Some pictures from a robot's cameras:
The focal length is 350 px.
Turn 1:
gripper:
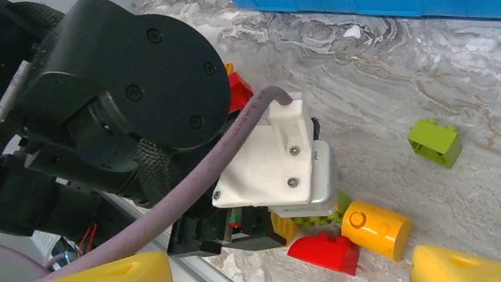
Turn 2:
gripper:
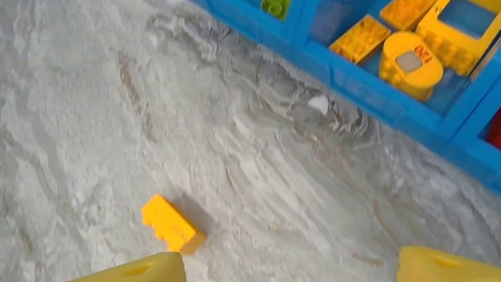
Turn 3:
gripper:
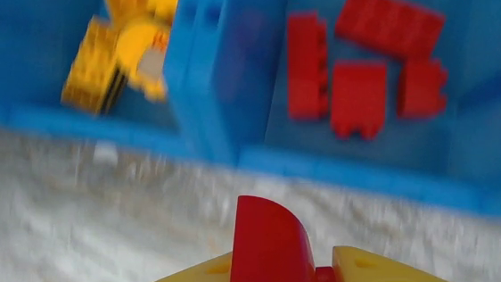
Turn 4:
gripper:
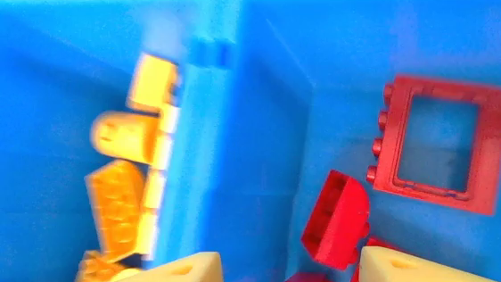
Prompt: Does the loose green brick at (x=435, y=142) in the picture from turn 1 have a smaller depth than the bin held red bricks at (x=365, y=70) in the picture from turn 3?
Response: no

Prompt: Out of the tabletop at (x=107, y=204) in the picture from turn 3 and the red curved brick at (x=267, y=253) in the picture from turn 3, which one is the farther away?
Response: tabletop

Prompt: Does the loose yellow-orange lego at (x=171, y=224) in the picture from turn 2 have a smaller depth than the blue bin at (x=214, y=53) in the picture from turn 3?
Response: no

